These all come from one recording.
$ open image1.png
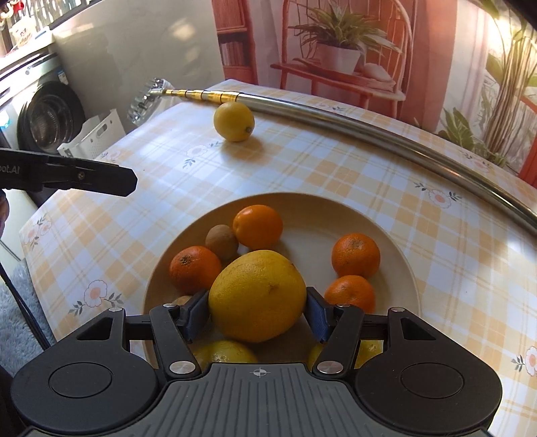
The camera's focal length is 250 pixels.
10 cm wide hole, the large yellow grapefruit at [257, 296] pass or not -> yes
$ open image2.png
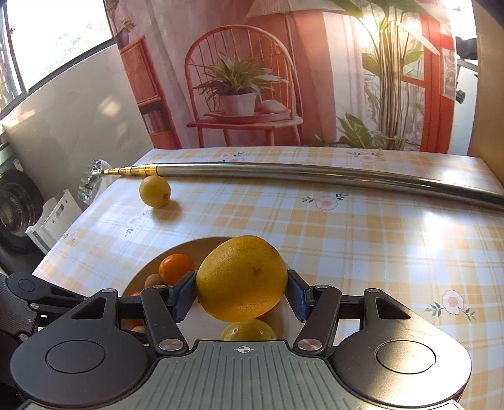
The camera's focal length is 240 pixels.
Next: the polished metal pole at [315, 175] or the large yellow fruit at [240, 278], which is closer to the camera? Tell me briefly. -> The large yellow fruit sits closer.
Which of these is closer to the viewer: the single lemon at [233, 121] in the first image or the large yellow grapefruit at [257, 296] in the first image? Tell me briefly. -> Closer: the large yellow grapefruit
